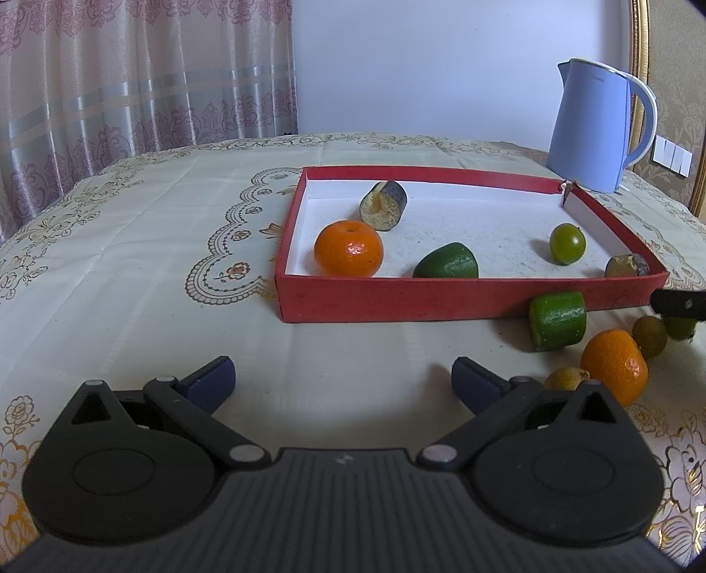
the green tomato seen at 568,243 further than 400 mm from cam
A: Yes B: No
B
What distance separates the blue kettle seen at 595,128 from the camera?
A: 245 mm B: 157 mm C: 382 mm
C
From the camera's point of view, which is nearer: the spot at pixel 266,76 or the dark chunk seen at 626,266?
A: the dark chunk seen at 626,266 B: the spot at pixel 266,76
A
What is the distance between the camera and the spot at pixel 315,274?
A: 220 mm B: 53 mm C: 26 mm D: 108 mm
A
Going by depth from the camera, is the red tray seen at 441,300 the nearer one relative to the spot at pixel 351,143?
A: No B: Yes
B
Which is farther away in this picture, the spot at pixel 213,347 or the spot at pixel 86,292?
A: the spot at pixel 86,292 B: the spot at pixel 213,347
A
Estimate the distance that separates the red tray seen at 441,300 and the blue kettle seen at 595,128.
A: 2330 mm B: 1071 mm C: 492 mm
C
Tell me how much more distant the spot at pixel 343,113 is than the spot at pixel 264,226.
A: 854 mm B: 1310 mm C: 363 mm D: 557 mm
A
